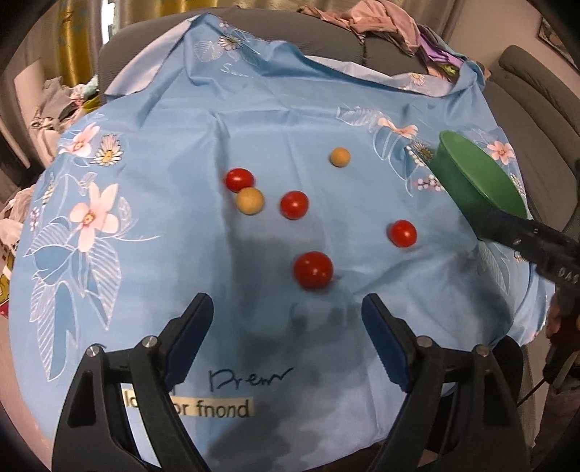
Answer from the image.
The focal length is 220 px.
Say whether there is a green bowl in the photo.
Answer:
Yes, there is a green bowl at the right side.
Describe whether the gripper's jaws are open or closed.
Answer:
Open
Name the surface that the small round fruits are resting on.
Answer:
A blue flowered cloth
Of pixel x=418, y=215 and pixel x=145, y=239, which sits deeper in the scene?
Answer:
pixel x=418, y=215
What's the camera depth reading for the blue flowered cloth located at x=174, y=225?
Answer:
18.7cm
